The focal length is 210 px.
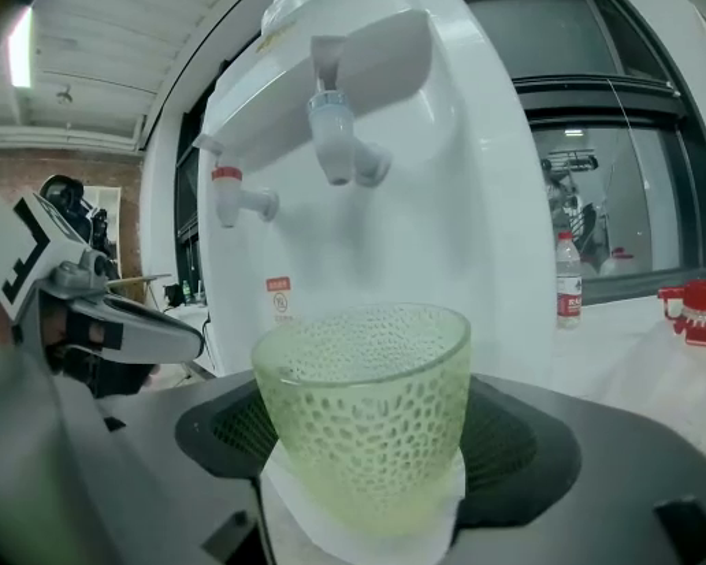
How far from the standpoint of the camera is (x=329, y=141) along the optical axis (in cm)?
9.3

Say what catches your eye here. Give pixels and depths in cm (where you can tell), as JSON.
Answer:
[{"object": "blue tap", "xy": [335, 136], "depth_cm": 9.2}, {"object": "cup", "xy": [364, 412]}]

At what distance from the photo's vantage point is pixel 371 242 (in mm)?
145

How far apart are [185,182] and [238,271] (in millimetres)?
2551

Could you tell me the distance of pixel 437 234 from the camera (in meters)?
0.122

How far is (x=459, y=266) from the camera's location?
0.381 ft

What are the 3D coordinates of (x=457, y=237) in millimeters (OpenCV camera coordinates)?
(63, -27, 114)

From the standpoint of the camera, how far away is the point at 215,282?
0.209 m

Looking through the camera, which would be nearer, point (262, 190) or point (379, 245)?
point (379, 245)

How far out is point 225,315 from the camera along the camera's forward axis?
215 mm

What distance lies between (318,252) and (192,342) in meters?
0.125

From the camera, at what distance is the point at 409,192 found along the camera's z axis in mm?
126

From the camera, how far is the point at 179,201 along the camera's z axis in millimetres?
1796

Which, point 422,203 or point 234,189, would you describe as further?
point 234,189

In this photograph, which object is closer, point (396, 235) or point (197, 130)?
point (396, 235)

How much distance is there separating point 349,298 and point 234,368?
173mm

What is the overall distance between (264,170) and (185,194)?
2.504 metres

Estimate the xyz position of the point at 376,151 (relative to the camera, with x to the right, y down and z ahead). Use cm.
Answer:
(1.5, -8.9, 12.6)
